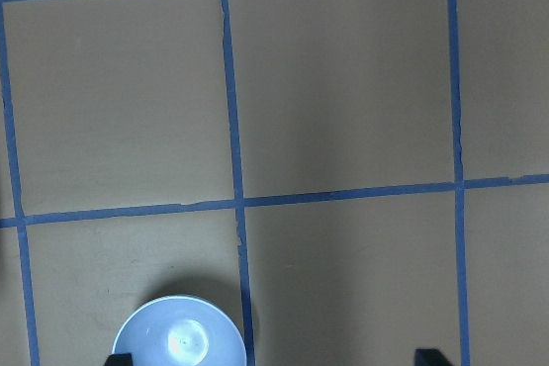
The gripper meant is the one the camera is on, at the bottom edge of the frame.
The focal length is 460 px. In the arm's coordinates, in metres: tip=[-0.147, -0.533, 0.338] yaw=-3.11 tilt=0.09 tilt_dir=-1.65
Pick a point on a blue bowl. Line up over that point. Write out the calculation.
Blue bowl: pixel (183, 342)
Where the gripper would land: (246, 242)
Gap right in the picture: about -0.073 m
Gap up in the picture: about -0.111 m
Picture right, in the arm's axes = (cos(yaw), sin(yaw)) = (cos(-3.11), sin(-3.11)) = (-1.000, -0.032)
Picture up, in the arm's axes = (-sin(yaw), cos(yaw)) = (0.032, -1.000)
Move = gap right * picture right + gap up * picture up = -0.073 * (-1.000, -0.032) + (-0.111) * (0.032, -1.000) = (0.069, 0.113) m
Goal = tip + move = (-0.147, -0.533) + (0.069, 0.113) = (-0.078, -0.420) m
Length of the move = sqrt(0.069^2 + 0.113^2) = 0.132 m
Lined up before moving (within 0.02 m)? 0.132 >= 0.02, so no
